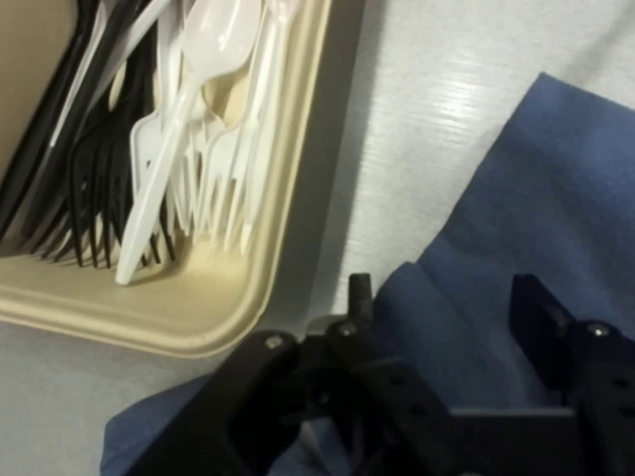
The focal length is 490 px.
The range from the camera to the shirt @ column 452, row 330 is 7 inches.
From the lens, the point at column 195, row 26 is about 8 inches away.
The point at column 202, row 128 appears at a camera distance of 8 inches.
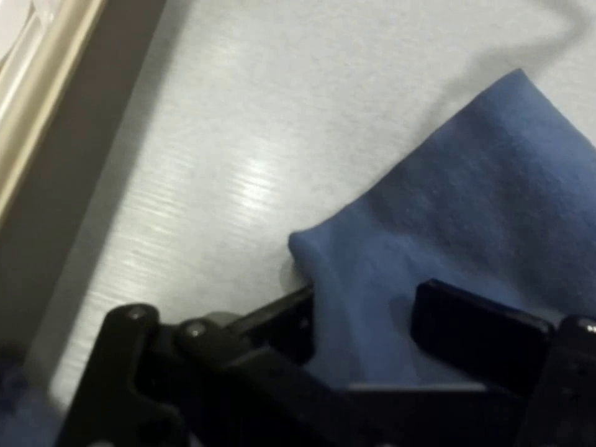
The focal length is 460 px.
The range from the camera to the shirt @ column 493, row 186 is 6 inches.
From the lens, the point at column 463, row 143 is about 6 inches away.
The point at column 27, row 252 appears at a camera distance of 5 inches.
